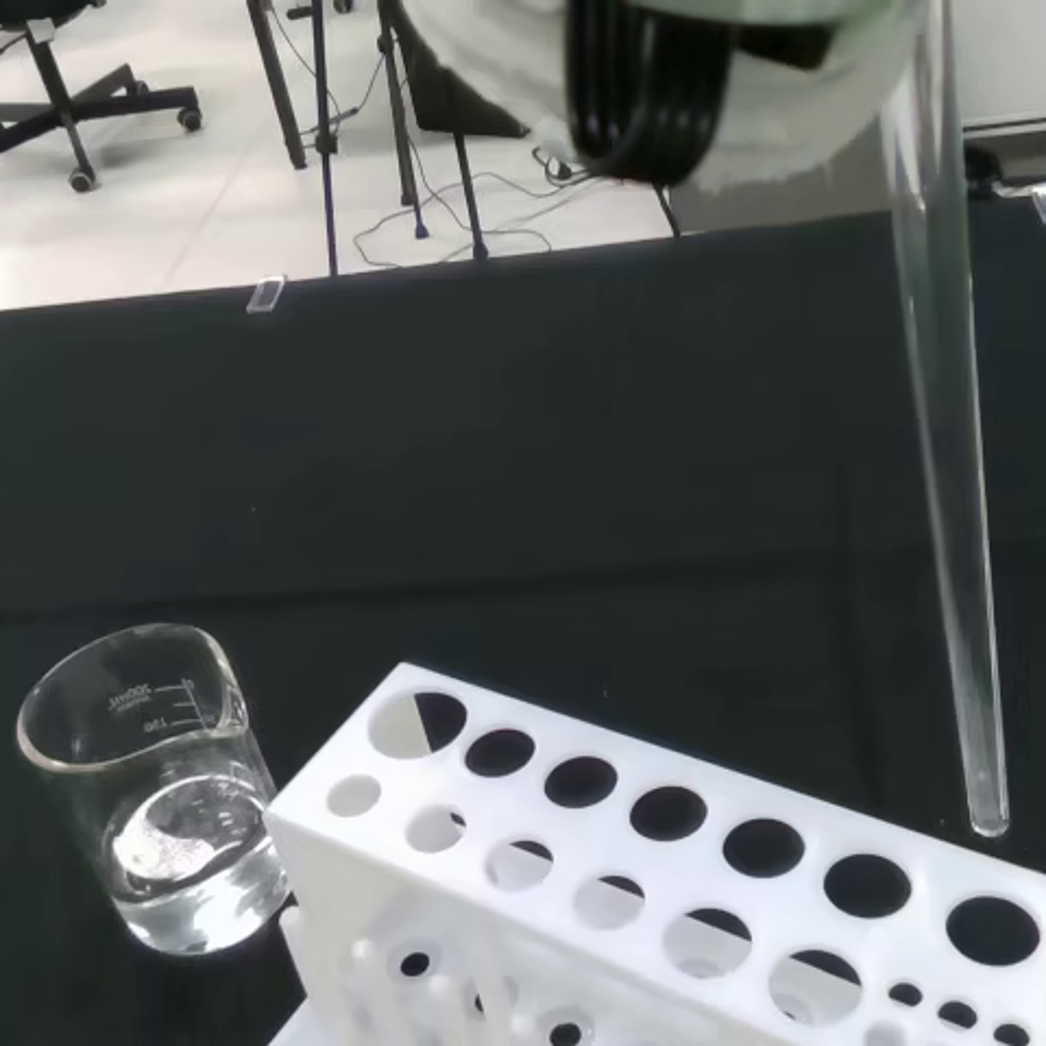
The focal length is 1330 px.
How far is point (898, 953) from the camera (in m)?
0.325
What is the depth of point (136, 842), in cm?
43.9
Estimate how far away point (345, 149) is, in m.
3.247
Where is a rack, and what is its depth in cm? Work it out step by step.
Pixel: (720, 861)
Endpoints: (280, 854), (983, 854)
Apparent size = 983 - 280 = 703 px
Physical size ≈ 20.3 cm
Distance from the camera = focal length × physical size / apparent size = 1330 × 20.3 / 703 = 38.4 cm
